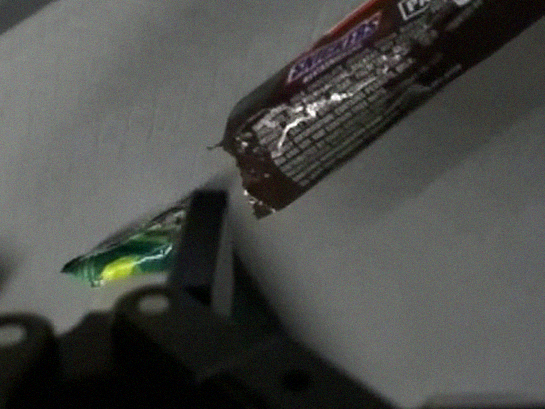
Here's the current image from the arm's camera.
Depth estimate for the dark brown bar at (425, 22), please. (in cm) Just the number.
20.9
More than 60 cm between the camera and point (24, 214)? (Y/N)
N
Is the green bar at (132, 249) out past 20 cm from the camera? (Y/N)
Y
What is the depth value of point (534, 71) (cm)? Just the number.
24.3
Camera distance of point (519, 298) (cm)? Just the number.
28.0
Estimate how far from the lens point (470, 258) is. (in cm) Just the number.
27.6
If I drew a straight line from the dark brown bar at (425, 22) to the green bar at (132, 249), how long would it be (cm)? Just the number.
12.1
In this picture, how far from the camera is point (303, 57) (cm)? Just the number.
23.8
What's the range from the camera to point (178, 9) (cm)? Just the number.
24.8
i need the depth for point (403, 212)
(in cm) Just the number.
27.1
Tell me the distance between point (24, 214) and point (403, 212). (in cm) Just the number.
13.0
